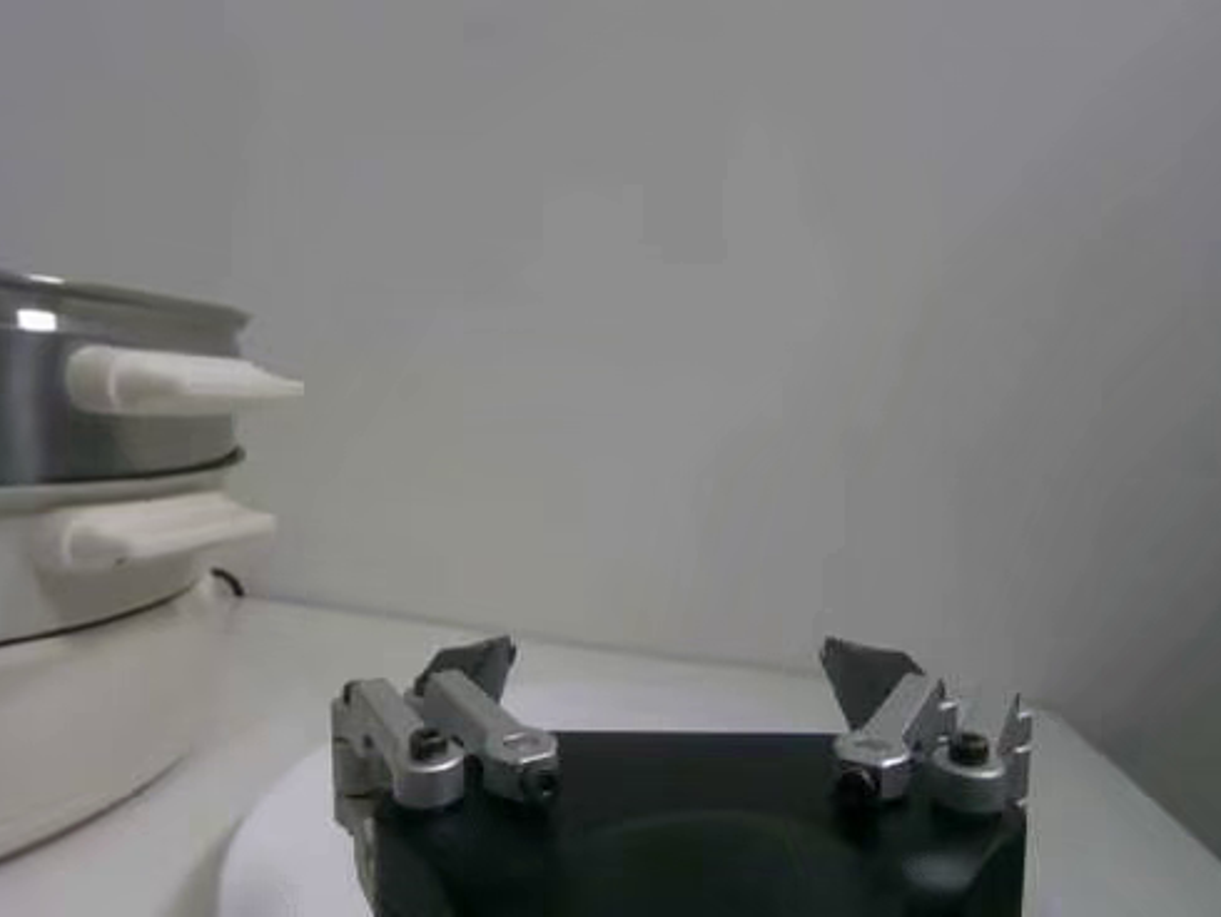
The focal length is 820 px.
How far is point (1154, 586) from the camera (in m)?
0.594
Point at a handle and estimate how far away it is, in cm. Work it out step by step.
Pixel: (133, 382)
Edges: (68, 376), (291, 397)
Size in pixels = √((291 - 68)² + (397 - 376)²) = 224 px
Real size ≈ 8.5 cm
Depth = focal length · real size / size in pixels = 820 · 8.5 / 224 = 31.1 cm
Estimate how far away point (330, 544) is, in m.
0.659
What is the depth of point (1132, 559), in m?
0.594
